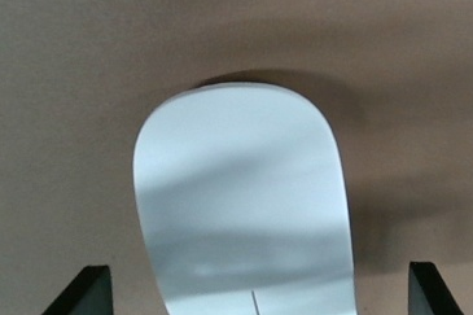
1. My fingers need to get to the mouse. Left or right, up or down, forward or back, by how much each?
0.3 cm to the left / 3.5 cm up / 2.6 cm back
